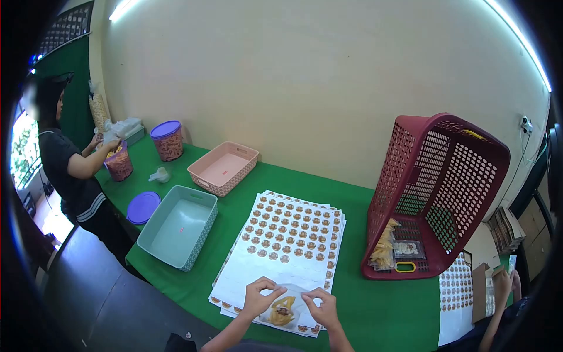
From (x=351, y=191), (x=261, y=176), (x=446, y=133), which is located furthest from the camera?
(x=261, y=176)

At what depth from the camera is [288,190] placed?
81.5 cm

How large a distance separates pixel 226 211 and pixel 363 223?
1.846 ft

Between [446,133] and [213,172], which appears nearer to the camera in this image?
[446,133]

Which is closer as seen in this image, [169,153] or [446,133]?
[446,133]

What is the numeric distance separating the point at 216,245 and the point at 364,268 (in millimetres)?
513

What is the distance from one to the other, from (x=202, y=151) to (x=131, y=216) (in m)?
0.598

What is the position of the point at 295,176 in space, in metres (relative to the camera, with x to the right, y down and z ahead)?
(0.048, 0.027, 0.876)

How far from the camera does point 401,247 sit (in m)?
0.547

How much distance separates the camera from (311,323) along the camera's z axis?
0.368 metres

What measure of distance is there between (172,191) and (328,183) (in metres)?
0.701

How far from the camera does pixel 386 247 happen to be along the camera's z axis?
486 millimetres

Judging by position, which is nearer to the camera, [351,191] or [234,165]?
[351,191]

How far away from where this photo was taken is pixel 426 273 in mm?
455

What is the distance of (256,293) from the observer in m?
0.312

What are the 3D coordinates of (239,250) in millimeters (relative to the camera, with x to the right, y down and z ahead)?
(-162, 275, 561)

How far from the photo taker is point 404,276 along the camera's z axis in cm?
46.8

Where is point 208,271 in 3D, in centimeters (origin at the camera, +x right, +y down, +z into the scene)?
(-25.2, 33.1, 48.2)

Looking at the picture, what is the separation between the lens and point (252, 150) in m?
0.929

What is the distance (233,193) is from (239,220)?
145 millimetres

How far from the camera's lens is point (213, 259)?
0.522 metres

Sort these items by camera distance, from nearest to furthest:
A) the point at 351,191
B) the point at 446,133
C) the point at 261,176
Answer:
1. the point at 446,133
2. the point at 351,191
3. the point at 261,176

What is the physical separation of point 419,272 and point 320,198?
0.552 m
